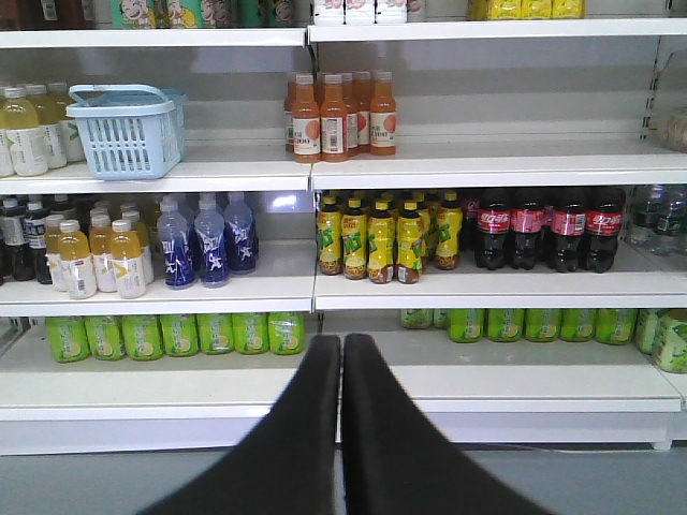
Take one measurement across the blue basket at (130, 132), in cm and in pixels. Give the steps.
Actual size ≈ 24.6 cm
Edge pixels: (77, 132), (184, 132)
Size in pixels = 184 − 77 = 107 px
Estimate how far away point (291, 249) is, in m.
1.526
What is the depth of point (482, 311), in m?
1.313
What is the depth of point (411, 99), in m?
1.443
